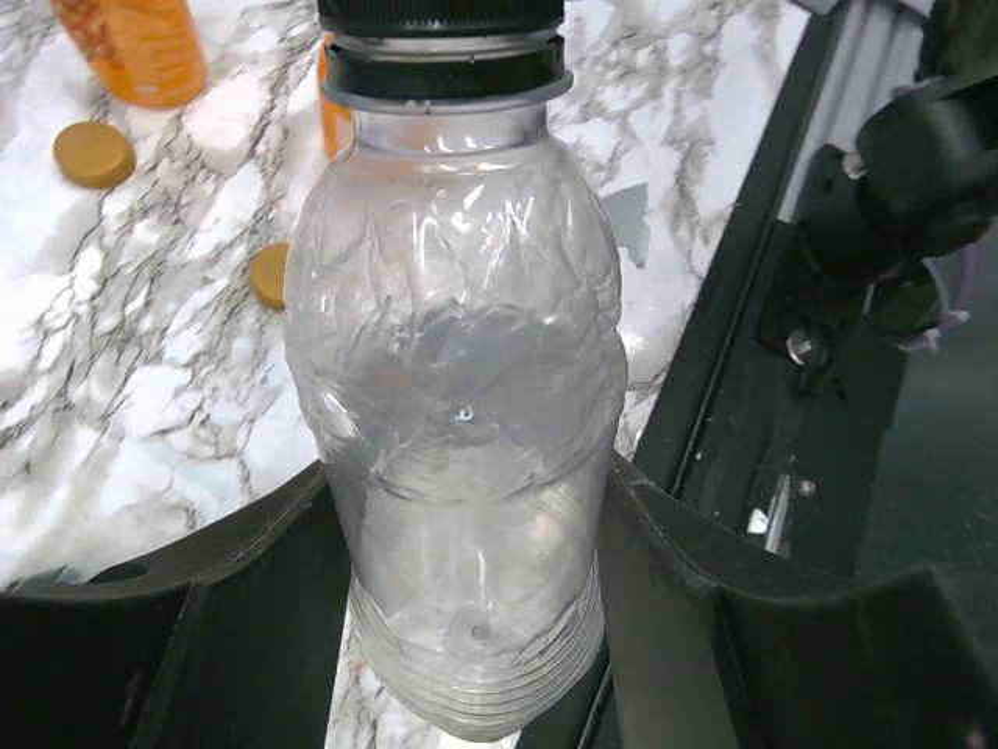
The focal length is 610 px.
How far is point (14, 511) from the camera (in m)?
0.297
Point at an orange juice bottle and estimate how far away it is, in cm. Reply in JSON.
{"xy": [141, 46], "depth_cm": 33.8}
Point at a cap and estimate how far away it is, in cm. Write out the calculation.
Pixel: (95, 156)
Endpoints: (94, 122), (94, 188)
Size in pixels = 188 - 122 = 66 px
Real size ≈ 4.0 cm
Depth = focal length × real size / size in pixels = 610 × 4.0 / 66 = 37.0 cm
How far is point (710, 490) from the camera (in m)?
0.384
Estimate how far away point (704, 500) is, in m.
0.381
